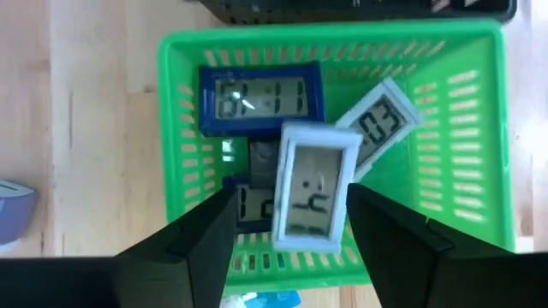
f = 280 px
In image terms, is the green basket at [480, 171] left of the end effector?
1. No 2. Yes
1
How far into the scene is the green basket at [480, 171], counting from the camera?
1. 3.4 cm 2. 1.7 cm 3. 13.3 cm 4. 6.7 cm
3
